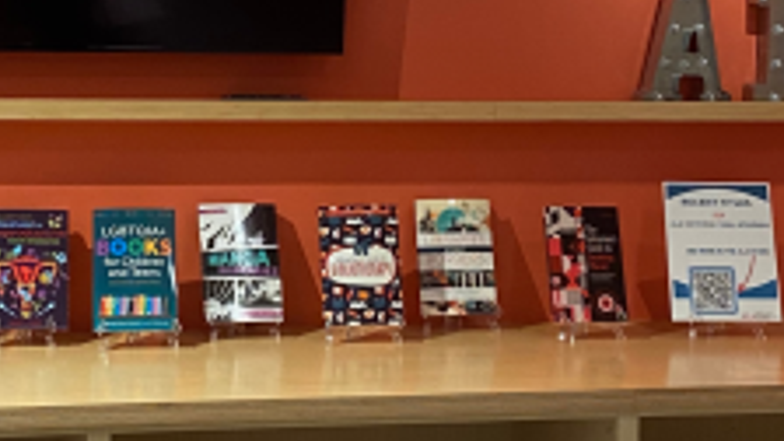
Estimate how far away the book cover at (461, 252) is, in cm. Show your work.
Endpoints: (452, 198), (460, 316)
Actual span ≈ 24.6 cm
Span in pixels = sqrt((460 - 452)^2 + (316 - 198)^2) = 118 px
Focal length ≈ 1480 px
Depth = focal length * actual span / span in pixels = 1480 * 24.6 / 118 = 308.5 cm
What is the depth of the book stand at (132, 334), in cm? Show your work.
Endpoints: (100, 343), (180, 333)
Actual span ≈ 16.1 cm
Span in pixels = sqrt((180 - 100)^2 + (343 - 333)^2) = 81 px
Depth = focal length * actual span / span in pixels = 1480 * 16.1 / 81 = 294.2 cm
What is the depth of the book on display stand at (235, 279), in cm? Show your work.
Endpoints: (206, 203), (215, 340)
Actual span ≈ 27.7 cm
Span in pixels = sqrt((215 - 206)^2 + (340 - 203)^2) = 137 px
Depth = focal length * actual span / span in pixels = 1480 * 27.7 / 137 = 299.2 cm
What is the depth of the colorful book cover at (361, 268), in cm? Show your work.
Endpoints: (357, 205), (364, 327)
Actual span ≈ 25.0 cm
Span in pixels = sqrt((364 - 357)^2 + (327 - 205)^2) = 122 px
Depth = focal length * actual span / span in pixels = 1480 * 25.0 / 122 = 303.3 cm
